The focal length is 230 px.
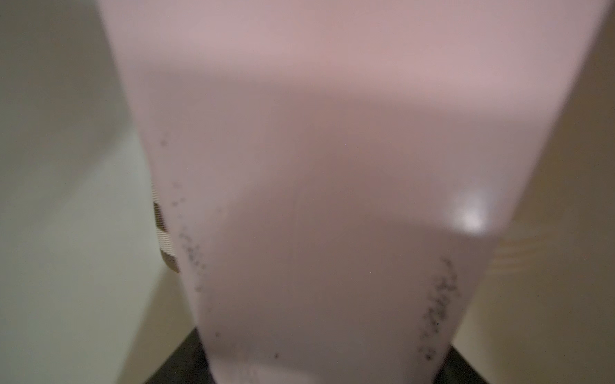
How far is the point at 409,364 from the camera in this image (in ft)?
0.199

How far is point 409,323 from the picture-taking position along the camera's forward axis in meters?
0.058

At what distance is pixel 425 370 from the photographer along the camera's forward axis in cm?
6.0

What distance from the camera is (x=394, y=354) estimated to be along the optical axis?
0.201ft

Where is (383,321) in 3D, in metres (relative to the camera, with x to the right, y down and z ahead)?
(0.019, 0.031, 0.059)

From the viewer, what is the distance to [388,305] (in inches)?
2.25

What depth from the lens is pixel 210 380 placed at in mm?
64

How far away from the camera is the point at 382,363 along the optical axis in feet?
0.207

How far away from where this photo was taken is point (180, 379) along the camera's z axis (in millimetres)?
56

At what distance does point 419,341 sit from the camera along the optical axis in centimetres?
5.9
